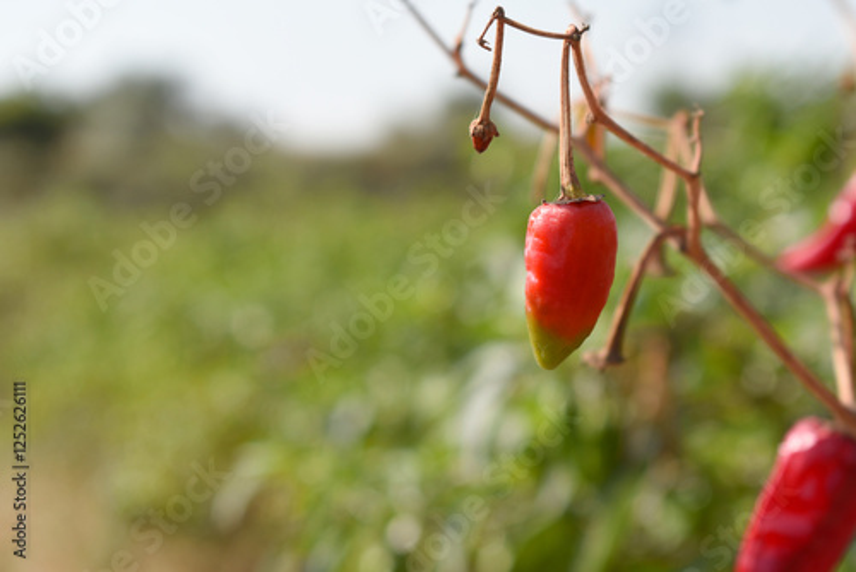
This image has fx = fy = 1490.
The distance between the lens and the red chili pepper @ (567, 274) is 241 mm.
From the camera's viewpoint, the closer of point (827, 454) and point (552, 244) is point (552, 244).
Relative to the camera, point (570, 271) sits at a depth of 241 mm.
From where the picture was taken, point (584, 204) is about 242 mm away.
